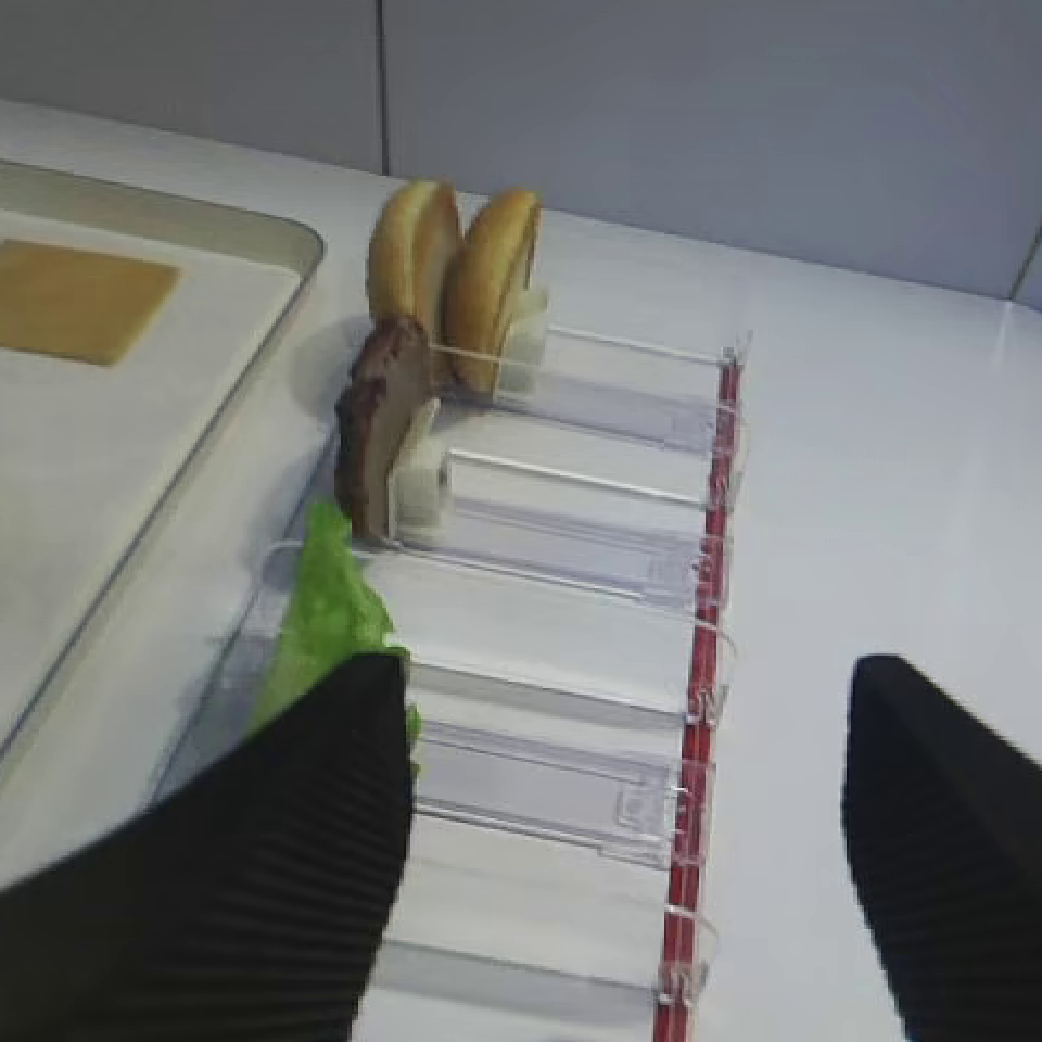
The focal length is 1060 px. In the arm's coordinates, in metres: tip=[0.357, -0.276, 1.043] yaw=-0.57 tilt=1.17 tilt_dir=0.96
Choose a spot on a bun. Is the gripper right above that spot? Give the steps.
Bun: pixel (491, 270)
Spot straight below the gripper: below the picture
Gap right in the picture ~ -0.046 m
Gap up in the picture ~ 0.335 m
Picture right, in the arm's axes = (cos(yaw), sin(yaw)) = (cos(-0.57), sin(-0.57)) = (0.842, -0.540)
Picture up, in the arm's axes = (-sin(yaw), cos(yaw)) = (0.540, 0.842)
Move = gap right * picture right + gap up * picture up = -0.046 * (0.842, -0.540) + 0.335 * (0.540, 0.842) = (0.142, 0.307) m
Goal = tip + move = (0.357, -0.276) + (0.142, 0.307) = (0.499, 0.031) m
Distance to move = sqrt(0.142**2 + 0.307**2) = 0.338 m
Lined up (within 0.02 m)? 0.338 >= 0.02, so no
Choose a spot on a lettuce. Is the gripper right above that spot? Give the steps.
Lettuce: pixel (337, 619)
Spot straight below the gripper: below the picture
Gap right in the picture ~ -0.072 m
Gap up in the picture ~ 0.126 m
Picture right, in the arm's axes = (cos(yaw), sin(yaw)) = (cos(-0.57), sin(-0.57)) = (0.842, -0.540)
Picture up, in the arm's axes = (-sin(yaw), cos(yaw)) = (0.540, 0.842)
Move = gap right * picture right + gap up * picture up = -0.072 * (0.842, -0.540) + 0.126 * (0.540, 0.842) = (0.007, 0.145) m
Goal = tip + move = (0.357, -0.276) + (0.007, 0.145) = (0.364, -0.131) m
Distance to move = sqrt(0.007**2 + 0.145**2) = 0.145 m
Lined up (within 0.02 m)? 0.145 >= 0.02, so no
